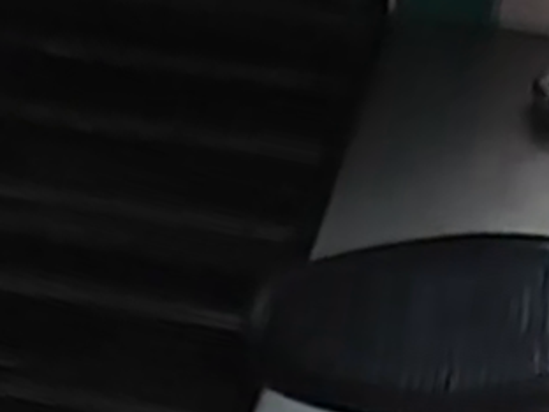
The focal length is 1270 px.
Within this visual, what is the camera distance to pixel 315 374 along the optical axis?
57.5 centimetres

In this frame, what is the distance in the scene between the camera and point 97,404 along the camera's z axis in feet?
2.021

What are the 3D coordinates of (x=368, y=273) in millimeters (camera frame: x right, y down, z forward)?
(45, 33, 607)

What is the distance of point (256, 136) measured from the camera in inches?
29.15

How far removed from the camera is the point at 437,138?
2.332 ft

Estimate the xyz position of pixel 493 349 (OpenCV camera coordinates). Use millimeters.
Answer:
(100, 66, 574)

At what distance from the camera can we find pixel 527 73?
0.713 m

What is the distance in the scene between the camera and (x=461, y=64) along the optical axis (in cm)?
74.0

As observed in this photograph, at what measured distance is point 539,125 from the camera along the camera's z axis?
2.275 ft

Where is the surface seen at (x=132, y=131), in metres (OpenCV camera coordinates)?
(-0.083, -0.044, 0.755)

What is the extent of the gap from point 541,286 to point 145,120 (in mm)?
273

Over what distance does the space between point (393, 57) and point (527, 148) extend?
0.381 feet

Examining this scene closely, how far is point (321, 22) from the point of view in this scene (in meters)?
0.800

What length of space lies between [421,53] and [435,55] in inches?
0.41

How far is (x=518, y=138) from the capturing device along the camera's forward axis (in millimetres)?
695

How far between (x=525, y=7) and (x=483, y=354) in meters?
0.241
